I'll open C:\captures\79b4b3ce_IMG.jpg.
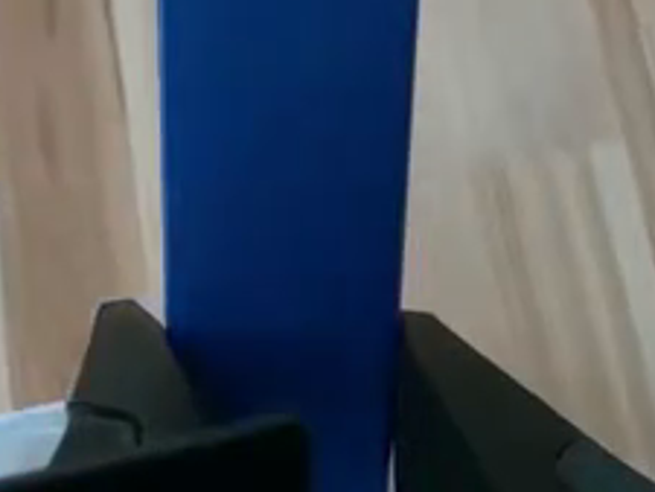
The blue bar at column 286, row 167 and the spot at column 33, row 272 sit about 7.6 inches from each other.
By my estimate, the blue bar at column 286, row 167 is 3.4 inches from the camera.
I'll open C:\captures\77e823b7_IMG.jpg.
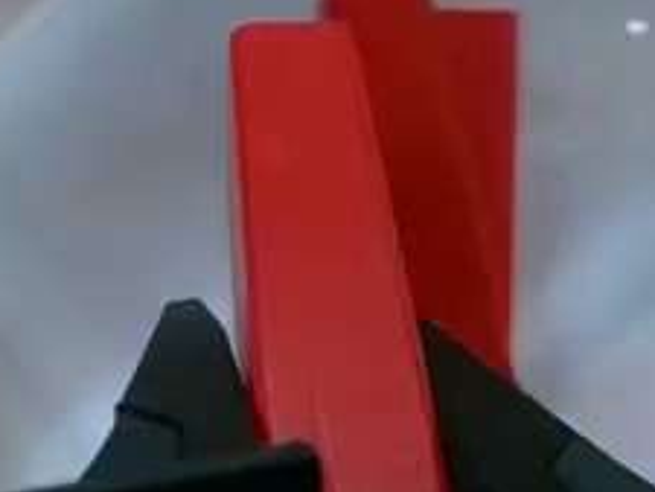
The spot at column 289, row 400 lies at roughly 3.2 inches from the camera.
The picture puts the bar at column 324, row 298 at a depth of 3.4 inches.
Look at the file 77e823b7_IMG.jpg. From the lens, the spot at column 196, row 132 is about 7.2 inches away.
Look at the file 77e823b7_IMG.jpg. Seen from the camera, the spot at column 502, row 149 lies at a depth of 6.3 inches.
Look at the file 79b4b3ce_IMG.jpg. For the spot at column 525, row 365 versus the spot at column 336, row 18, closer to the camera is the spot at column 336, row 18.
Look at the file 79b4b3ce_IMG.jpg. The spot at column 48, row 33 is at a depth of 10.8 inches.
